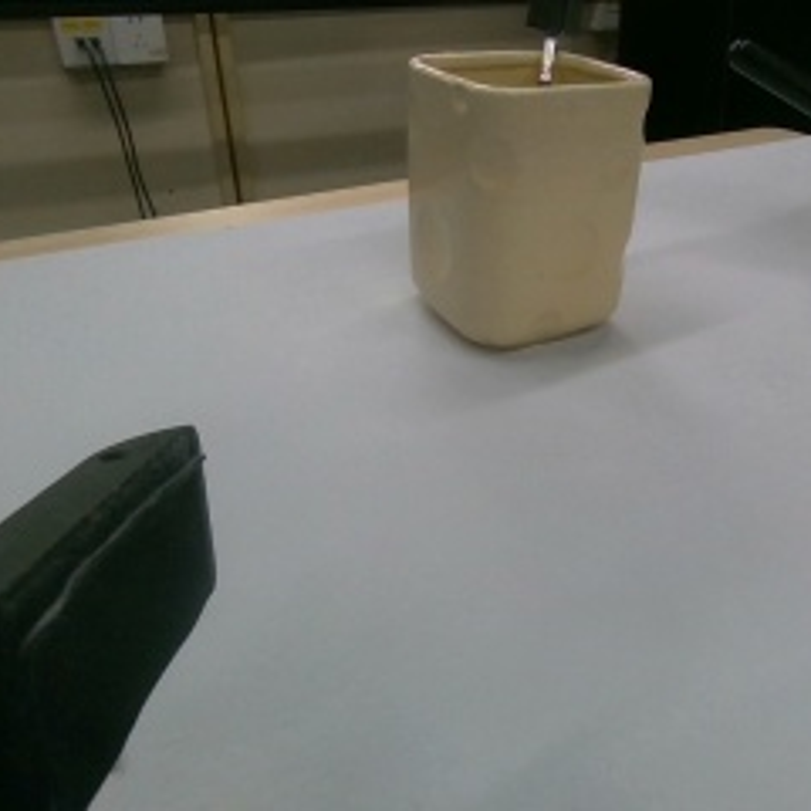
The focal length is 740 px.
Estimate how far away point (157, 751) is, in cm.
16.8
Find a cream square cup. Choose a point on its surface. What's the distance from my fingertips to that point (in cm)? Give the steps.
Where the fingertips would meet: at (540, 454), depth ≈ 11.4 cm
Cream square cup: at (522, 150), depth ≈ 26.8 cm
Ahead = object depth - fingertip depth = 26.8 - 11.4 = 15.4 cm
Right of the fingertips ≈ 0.7 cm
Down from the fingertips ≈ -10.1 cm
Straight-line distance = sqrt(ahead^2 + right^2 + down^2) = sqrt(15.4^2 + 0.7^2 + (-10.1)^2) = 18.4 cm
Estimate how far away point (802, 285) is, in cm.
39.2
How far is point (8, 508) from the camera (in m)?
0.233
